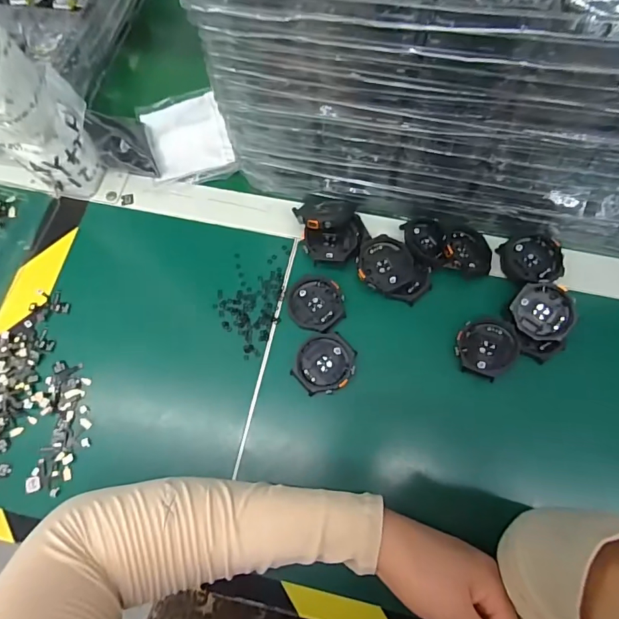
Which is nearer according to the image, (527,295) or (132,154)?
(527,295)

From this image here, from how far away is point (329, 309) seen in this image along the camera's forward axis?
38.0 centimetres

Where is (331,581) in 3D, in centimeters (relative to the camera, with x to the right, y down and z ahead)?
(1.7, 20.5, 31.8)

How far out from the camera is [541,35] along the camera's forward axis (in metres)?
0.24

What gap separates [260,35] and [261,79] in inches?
1.28

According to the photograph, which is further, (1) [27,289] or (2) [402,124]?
(1) [27,289]

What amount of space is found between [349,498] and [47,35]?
1.823 feet

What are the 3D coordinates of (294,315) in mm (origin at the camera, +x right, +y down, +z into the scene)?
(-13, 6, 379)

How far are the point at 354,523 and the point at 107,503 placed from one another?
0.16m

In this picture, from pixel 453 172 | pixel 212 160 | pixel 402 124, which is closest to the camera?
pixel 402 124

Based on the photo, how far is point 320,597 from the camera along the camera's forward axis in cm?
31.3

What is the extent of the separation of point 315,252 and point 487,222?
178mm

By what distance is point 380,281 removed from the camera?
379 mm

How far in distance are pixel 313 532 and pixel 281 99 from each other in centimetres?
31.2

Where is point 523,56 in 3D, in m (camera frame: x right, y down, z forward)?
(0.130, -0.154, 0.256)

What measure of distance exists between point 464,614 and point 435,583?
0.90 inches

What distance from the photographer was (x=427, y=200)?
40.0 centimetres

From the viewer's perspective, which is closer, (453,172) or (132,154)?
(453,172)

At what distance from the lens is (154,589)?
0.895 feet

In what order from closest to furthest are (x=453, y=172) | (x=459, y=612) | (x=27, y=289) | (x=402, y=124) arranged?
(x=459, y=612), (x=402, y=124), (x=453, y=172), (x=27, y=289)

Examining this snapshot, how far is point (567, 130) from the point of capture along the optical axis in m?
0.29

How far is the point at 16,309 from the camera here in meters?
0.40

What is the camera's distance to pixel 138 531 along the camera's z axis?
0.27 metres
